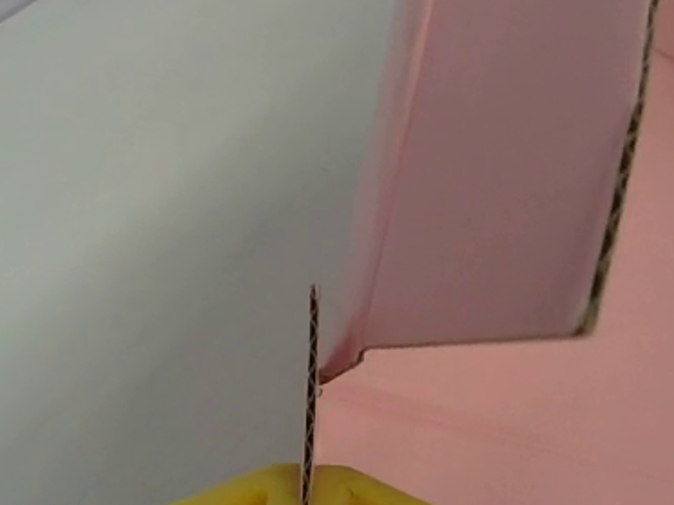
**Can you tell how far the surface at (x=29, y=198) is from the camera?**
Close to 14 in.

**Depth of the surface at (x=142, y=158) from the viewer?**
About 14 in from the camera.

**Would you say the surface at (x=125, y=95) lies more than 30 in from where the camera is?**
nope

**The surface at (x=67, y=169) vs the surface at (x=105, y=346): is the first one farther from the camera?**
yep

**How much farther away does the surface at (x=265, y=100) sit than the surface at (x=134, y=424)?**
About 4 in.

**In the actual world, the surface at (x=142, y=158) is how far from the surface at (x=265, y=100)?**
Approximately 3 in.

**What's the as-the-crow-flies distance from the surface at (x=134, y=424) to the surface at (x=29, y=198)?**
I get 6 in.

